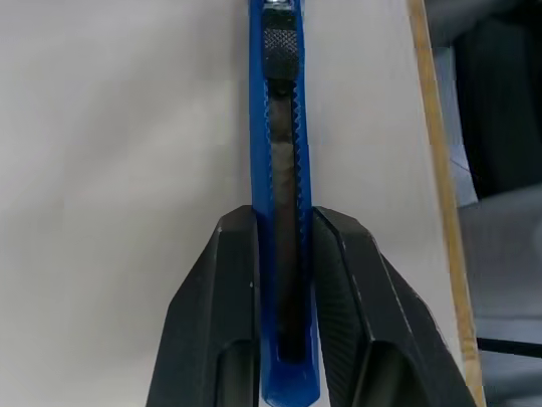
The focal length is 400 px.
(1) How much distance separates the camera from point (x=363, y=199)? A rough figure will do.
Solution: 0.11 m
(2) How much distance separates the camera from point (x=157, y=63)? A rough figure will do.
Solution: 0.11 m
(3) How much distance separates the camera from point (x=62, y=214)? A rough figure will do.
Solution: 0.10 m
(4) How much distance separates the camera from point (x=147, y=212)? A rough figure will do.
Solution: 0.10 m
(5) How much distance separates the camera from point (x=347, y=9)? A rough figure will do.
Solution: 0.12 m
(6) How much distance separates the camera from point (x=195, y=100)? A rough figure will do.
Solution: 0.11 m
